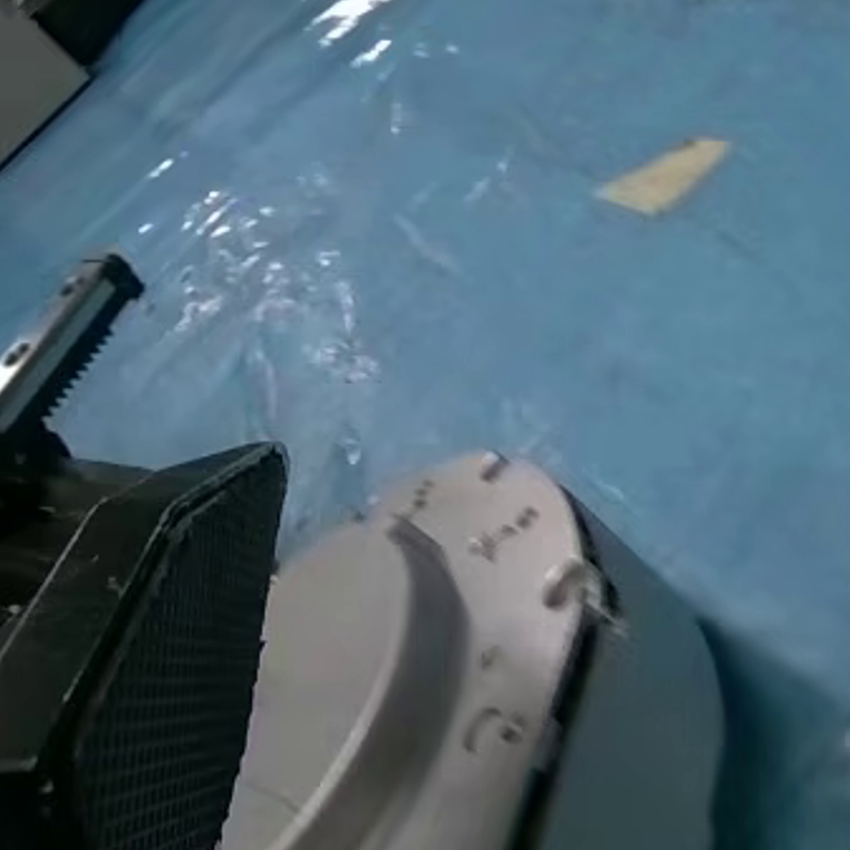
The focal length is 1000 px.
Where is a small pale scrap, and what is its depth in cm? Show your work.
Location: (659, 182)
Endpoints: (619, 206), (730, 148)
Apparent span = sqrt((730 - 619)**2 + (206 - 148)**2) = 125 px
Physical span ~ 2.9 cm
Depth = focal length * physical span / apparent span = 1000 * 2.9 / 125 = 23.2 cm
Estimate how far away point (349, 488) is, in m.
0.22
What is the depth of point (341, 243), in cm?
30.7
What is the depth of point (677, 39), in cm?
27.1
